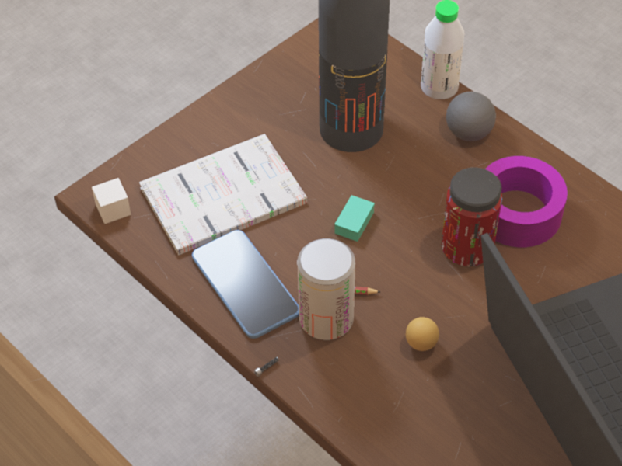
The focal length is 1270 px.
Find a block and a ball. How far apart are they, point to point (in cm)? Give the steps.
Block: at (354, 218), depth: about 161.7 cm
Ball: at (470, 116), depth: about 167.1 cm
Gap in the image plane: about 20.7 cm
Depth gap = 167.1 - 161.7 = 5.4 cm
Distance = sqrt(gap in the image plane^2 + depth gap^2) = sqrt(20.7^2 + 5.4^2) = 21.4 cm
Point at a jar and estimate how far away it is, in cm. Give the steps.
Location: (470, 214)
Edge pixels: (445, 213), (498, 220)
Size in the image = sqrt((498 - 445)^2 + (220 - 213)^2) = 53 px
Physical size: about 6.4 cm
Distance = focal length * physical size / size in the image = 1270 * 6.4 / 53 = 153.4 cm
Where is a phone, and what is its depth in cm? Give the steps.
Location: (246, 283)
Edge pixels: (222, 300), (269, 266)
Size in the image = sqrt((269 - 222)^2 + (300 - 266)^2) = 58 px
Physical size: about 7.4 cm
Distance = focal length * physical size / size in the image = 1270 * 7.4 / 58 = 162.0 cm
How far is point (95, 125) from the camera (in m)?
2.717
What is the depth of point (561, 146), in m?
2.666
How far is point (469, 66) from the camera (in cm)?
281.5
